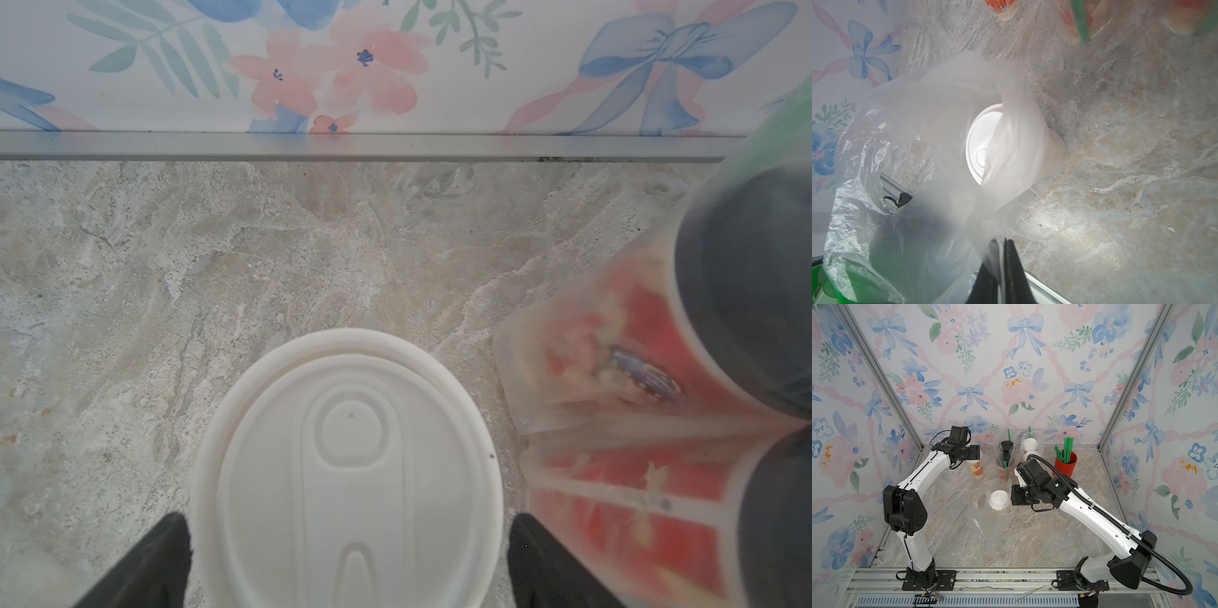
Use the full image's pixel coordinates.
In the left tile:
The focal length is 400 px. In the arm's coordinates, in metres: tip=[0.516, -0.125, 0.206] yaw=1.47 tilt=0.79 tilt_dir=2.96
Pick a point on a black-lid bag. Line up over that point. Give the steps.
Black-lid bag: at (661, 481)
Spot straight below the gripper: (354, 523)
Offset right in the image ≈ 0.128 m
Offset up in the image ≈ 0.003 m
Image right, in the arm's axes = (cos(yaw), sin(yaw)) = (cos(1.47), sin(1.47)) = (0.101, 0.995)
Image up, in the arm's axes = (-sin(yaw), cos(yaw)) = (-0.995, 0.101)
Move = offset right * image right + offset up * image up = 0.128 * (0.101, 0.995) + 0.003 * (-0.995, 0.101) = (0.010, 0.128) m
New position = tip + move = (0.516, -0.125) + (0.010, 0.128) = (0.526, 0.003) m
Length of the move = sqrt(0.010^2 + 0.128^2) = 0.128 m
Already lined up (within 0.02 m)? 0.128 >= 0.02, so no
